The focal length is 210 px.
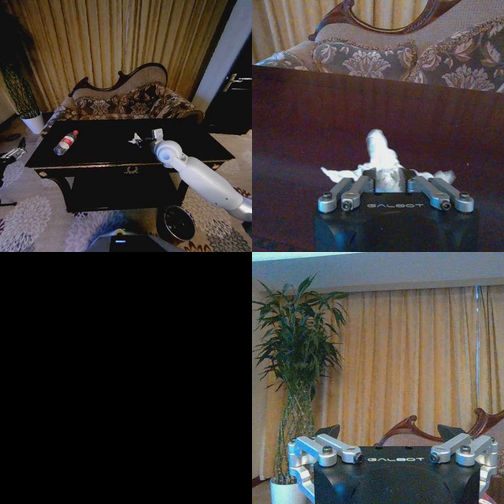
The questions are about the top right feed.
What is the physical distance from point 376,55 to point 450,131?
1165 mm

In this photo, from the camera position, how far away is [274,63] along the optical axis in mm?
1186

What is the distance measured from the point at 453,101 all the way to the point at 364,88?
177mm

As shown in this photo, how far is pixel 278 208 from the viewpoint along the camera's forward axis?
0.206 metres

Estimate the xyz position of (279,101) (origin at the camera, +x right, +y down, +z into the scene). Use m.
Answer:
(-0.182, -0.044, 0.379)

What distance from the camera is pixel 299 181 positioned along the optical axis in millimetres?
235

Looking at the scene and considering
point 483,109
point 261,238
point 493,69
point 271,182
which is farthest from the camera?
point 493,69

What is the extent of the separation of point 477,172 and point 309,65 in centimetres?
135.4

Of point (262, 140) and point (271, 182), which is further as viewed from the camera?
point (262, 140)

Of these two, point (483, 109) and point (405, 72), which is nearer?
point (483, 109)

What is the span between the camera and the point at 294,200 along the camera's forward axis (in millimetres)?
215

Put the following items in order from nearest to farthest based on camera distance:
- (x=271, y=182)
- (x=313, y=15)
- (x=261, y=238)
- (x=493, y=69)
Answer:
(x=261, y=238) < (x=271, y=182) < (x=493, y=69) < (x=313, y=15)

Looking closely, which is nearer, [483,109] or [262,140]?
[262,140]

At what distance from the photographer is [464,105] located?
0.382 meters

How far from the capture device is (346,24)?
1.527 meters

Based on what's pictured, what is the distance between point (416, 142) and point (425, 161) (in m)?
0.037

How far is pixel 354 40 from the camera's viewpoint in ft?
4.898

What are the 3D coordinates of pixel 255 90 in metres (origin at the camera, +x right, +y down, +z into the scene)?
(-0.246, -0.072, 0.412)

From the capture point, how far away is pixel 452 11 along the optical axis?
1.349m

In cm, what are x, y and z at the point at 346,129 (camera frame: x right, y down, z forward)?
(-4.9, 0.6, 31.6)

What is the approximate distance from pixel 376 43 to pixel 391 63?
234mm

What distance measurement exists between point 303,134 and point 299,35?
2.278 m

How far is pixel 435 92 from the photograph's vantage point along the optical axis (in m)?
0.421
